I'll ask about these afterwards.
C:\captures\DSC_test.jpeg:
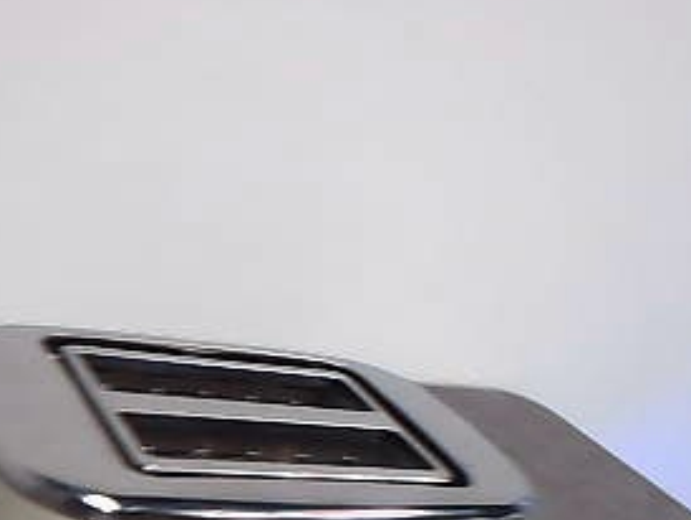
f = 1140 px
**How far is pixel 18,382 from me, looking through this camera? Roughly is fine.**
Approx. 435 millimeters

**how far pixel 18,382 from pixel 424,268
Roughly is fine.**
Approx. 690 millimeters

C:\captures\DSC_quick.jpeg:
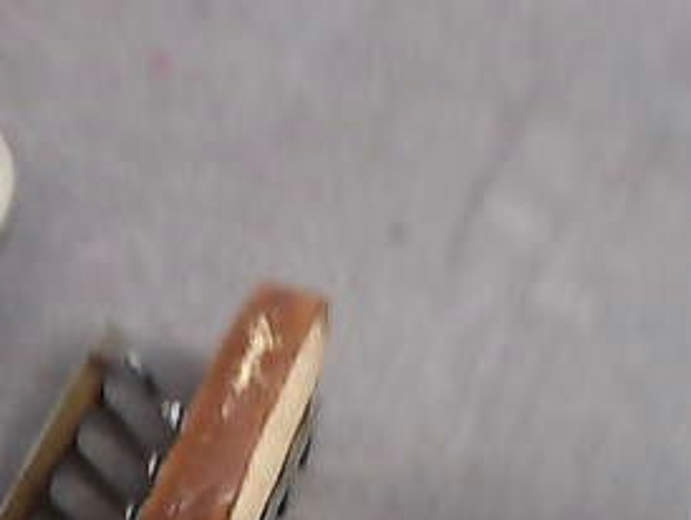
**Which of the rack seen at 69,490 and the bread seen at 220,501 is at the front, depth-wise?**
The bread

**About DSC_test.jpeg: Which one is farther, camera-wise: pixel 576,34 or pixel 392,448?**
Pixel 576,34

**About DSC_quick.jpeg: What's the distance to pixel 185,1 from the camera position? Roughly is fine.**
Approx. 507 millimeters

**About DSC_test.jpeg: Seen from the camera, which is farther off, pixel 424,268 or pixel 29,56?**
Pixel 424,268

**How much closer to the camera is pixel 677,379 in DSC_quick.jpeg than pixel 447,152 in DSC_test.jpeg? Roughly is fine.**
647 millimeters

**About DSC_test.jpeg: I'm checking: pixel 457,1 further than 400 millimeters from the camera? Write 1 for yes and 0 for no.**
1

